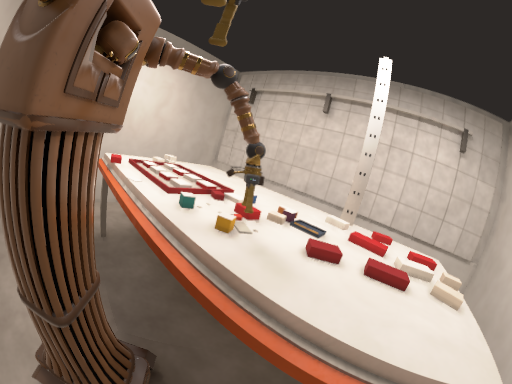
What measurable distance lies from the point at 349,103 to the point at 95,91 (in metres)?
2.680

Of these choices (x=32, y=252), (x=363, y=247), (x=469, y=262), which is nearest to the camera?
(x=32, y=252)

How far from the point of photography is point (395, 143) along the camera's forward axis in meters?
1.952

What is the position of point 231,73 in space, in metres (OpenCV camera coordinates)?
(-0.082, -0.398, 0.605)

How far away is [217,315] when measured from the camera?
0.450 m

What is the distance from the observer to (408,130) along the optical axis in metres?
1.844

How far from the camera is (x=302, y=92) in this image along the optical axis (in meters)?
2.561

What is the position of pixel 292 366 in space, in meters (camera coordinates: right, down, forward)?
(0.078, 0.372, 0.319)

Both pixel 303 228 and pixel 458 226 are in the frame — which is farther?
pixel 458 226

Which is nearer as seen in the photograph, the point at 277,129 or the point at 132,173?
the point at 132,173

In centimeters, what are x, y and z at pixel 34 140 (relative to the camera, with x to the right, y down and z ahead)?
(-36.7, -8.5, 18.6)

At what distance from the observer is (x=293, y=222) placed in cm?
111.7

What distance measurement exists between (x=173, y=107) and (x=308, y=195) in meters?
2.389

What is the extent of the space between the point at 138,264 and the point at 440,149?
3.326 m

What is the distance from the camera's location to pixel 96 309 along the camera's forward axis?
0.439 meters

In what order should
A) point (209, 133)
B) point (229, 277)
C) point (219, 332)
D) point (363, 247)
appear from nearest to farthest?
point (229, 277), point (363, 247), point (219, 332), point (209, 133)

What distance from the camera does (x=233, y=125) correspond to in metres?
3.452

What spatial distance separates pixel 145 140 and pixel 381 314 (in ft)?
10.372

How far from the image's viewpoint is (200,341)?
1.018 metres

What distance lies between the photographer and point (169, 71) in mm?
2487

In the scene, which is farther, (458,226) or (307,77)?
(307,77)

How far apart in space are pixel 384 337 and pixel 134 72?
917 millimetres

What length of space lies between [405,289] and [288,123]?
2.615m
